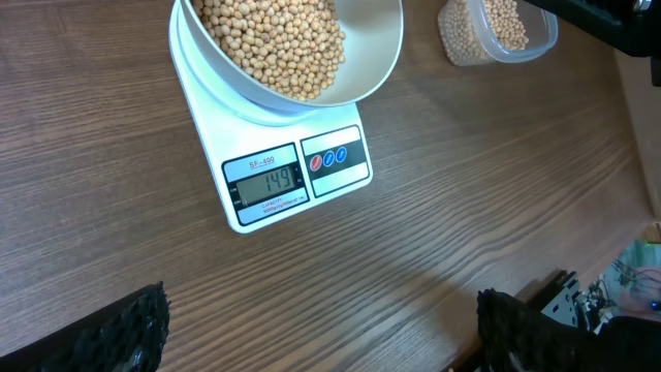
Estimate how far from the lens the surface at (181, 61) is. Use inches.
Approximately 10.1 in

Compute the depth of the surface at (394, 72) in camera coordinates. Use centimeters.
Approximately 39.1 cm

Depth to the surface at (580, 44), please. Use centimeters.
Approximately 62.9 cm

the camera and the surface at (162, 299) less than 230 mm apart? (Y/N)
Y

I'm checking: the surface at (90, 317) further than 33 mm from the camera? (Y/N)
Y

